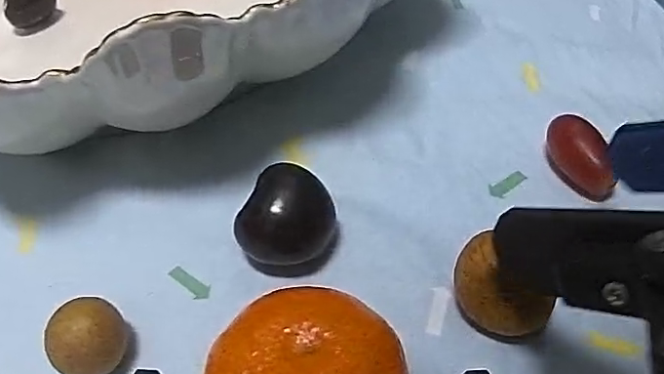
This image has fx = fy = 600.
[request] In pixel coordinates where y counts downward from the top row, which of the dark plum or the tan round fruit @ column 87, row 338 has the larger y value?
[reply] the tan round fruit
[request] Treating the image as a 2D array with row 0 at the bottom, is the dark plum in a lower-numbered row than the tan round fruit @ column 87, row 338?
[reply] no
[request] To push the tan round fruit @ column 87, row 338 away from the dark plum, should I put my hand on the right or left side of the tan round fruit @ column 87, row 338, as seen from the camera?
[reply] right
[request] In the camera's view, should the gripper head left or right to get from the dark plum to the tan round fruit @ column 87, row 338?
[reply] left
